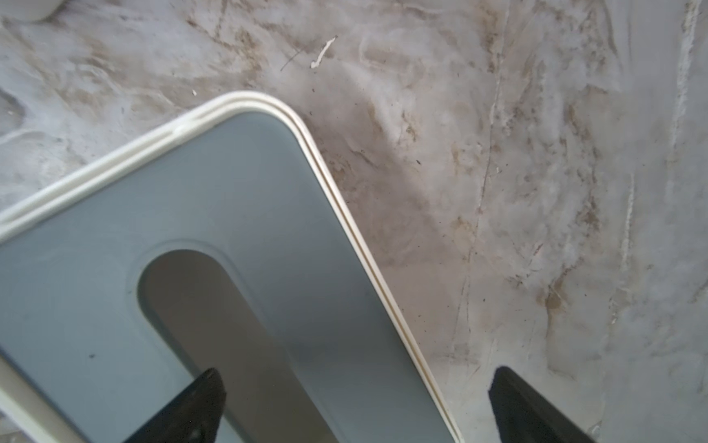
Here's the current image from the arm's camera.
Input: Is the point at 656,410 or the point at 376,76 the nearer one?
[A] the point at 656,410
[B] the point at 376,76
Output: B
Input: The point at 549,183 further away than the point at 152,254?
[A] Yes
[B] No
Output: A
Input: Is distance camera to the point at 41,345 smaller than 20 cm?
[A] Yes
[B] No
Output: A
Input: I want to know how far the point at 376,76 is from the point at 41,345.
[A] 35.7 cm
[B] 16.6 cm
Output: B
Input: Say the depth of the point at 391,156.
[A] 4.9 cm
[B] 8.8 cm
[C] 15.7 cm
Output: C
